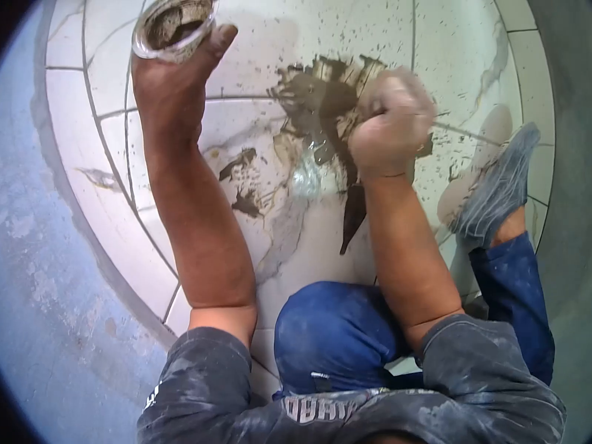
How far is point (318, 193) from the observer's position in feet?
1.020

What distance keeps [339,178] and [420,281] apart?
0.171m

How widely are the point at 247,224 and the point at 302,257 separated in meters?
0.099

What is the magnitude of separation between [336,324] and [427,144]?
0.962 feet

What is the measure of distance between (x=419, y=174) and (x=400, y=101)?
21.8cm

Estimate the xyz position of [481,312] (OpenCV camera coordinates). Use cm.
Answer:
(52.0, 26.4, 45.2)

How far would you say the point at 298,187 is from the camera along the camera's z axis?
0.304 meters

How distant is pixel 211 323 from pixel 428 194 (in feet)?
1.218

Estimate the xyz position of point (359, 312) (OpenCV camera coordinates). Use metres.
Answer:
(0.083, 0.122, 0.283)

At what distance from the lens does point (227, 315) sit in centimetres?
26.1

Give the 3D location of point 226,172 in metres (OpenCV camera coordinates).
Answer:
(-0.091, -0.064, 0.284)

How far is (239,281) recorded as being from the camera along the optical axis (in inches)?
10.61

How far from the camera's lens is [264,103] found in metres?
0.252

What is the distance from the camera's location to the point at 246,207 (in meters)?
0.308

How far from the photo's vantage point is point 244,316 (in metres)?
0.274

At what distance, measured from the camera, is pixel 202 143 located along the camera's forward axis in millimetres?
263

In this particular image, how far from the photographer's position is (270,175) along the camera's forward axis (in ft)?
0.960
